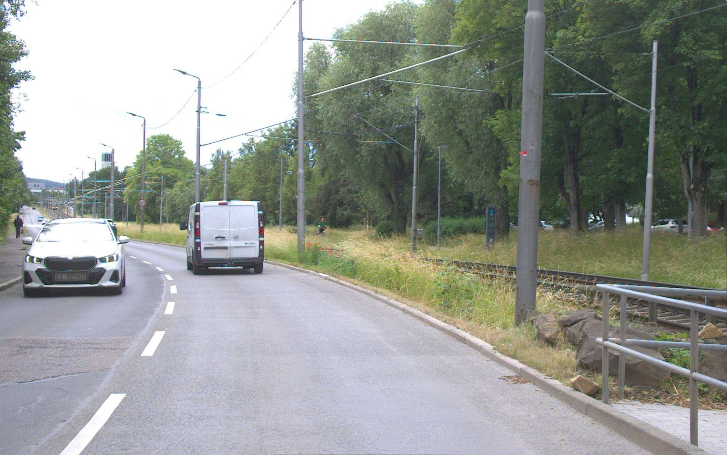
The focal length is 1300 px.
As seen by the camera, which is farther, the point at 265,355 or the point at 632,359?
the point at 265,355

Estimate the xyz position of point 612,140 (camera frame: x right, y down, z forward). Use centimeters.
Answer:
(1109, -359, 5711)

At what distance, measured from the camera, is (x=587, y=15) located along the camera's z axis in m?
55.9

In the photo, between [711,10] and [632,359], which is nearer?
[632,359]

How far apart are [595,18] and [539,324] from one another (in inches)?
1455

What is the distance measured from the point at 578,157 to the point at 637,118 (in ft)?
30.3

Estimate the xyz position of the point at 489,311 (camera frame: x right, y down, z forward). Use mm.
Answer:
(1753, 1202, 17691)

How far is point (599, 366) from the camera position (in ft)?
35.3

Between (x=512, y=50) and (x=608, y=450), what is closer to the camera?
(x=608, y=450)

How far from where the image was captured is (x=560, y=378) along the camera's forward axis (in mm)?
11090

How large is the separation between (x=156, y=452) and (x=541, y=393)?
3813 mm

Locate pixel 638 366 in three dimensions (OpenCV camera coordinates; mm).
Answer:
(2237, 1152, 10467)

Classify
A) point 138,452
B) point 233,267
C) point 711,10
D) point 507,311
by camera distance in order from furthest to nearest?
point 711,10 > point 233,267 > point 507,311 > point 138,452

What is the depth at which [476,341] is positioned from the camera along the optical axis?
1463 centimetres

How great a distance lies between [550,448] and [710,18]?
38.3 m

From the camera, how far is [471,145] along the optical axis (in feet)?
247

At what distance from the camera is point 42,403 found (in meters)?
10.4

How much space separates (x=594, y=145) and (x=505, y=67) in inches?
513

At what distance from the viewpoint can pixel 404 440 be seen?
8.82m

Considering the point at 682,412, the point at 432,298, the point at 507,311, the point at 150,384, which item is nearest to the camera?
the point at 682,412

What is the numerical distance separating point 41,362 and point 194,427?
4.47 metres

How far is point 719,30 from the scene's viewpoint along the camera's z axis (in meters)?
44.8

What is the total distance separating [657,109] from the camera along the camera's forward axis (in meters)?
48.5
